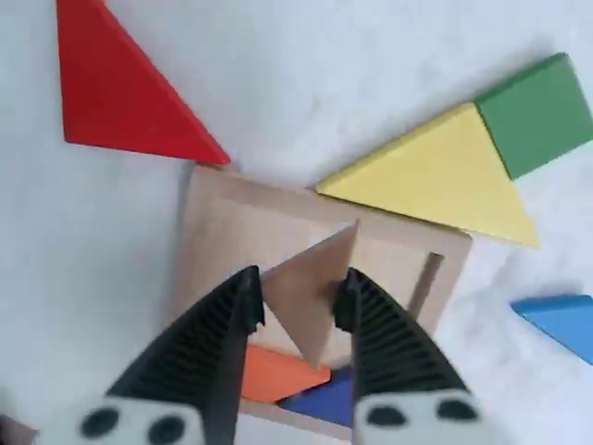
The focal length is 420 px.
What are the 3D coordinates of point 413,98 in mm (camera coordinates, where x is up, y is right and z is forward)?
(48, 42, 162)

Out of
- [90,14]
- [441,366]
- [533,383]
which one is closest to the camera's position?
[441,366]

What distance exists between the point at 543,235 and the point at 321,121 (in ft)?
0.35

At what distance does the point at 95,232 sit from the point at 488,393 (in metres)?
0.20

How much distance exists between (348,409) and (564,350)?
106mm

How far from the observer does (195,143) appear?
163 mm

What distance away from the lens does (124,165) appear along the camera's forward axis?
0.572ft

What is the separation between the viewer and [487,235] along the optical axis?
0.17 m

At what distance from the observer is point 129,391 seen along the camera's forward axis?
0.08m

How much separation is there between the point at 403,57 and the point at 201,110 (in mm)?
80

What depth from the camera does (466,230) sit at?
0.562 ft

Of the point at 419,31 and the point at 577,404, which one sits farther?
the point at 577,404

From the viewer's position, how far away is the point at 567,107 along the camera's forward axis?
15.2 cm

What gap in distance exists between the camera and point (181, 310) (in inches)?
7.65

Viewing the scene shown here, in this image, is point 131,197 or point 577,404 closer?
point 131,197

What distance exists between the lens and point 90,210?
182 mm

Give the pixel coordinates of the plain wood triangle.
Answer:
(311, 307)

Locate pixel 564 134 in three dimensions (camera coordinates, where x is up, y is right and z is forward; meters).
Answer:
(0.032, 0.096, 0.155)
